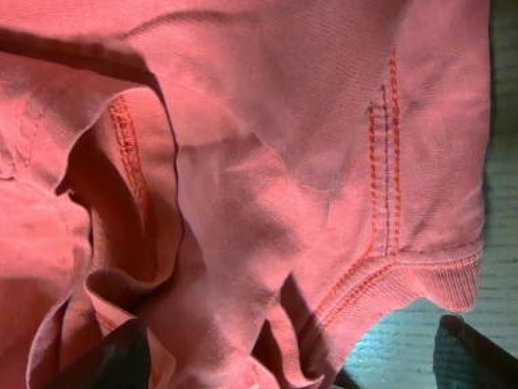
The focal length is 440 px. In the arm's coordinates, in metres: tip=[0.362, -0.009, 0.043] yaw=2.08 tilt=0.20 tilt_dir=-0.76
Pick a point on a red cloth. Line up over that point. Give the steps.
Red cloth: pixel (234, 201)
Where the gripper would land: (315, 246)
Error right in the picture ≈ -0.023 m
Error up in the picture ≈ 0.014 m
Picture right, in the arm's axes = (cos(yaw), sin(yaw)) = (cos(2.08), sin(2.08)) = (-0.487, 0.873)
Picture up, in the arm's axes = (-sin(yaw), cos(yaw)) = (-0.873, -0.487)
Move = error right × picture right + error up × picture up = -0.023 × (-0.487, 0.873) + 0.014 × (-0.873, -0.487) = (-0.001, -0.027) m
Goal = tip + move = (0.362, -0.009) + (-0.001, -0.027) = (0.361, -0.036) m
Distance to move = √((-0.001)² + (-0.027)²) = 0.027 m
Already lined up (within 0.02 m)? 0.027 ≥ 0.02, so no
